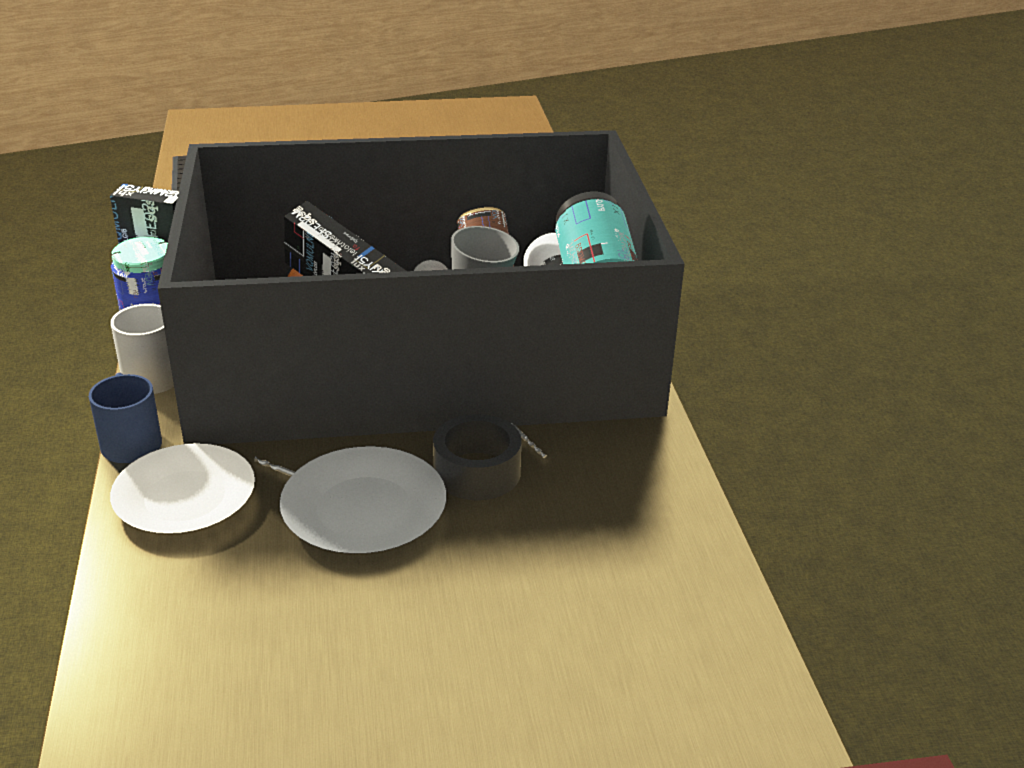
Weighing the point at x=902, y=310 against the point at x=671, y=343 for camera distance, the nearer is the point at x=671, y=343.
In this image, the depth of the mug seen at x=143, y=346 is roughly 150 cm.
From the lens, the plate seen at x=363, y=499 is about 137 cm away.
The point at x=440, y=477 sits 139 cm from the camera.
